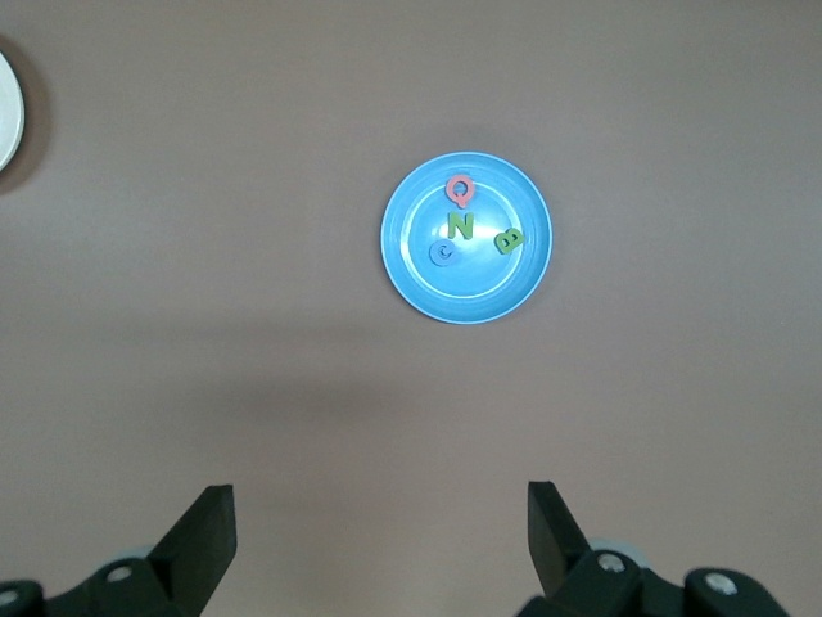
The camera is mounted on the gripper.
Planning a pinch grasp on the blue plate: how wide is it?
about 19.9 cm
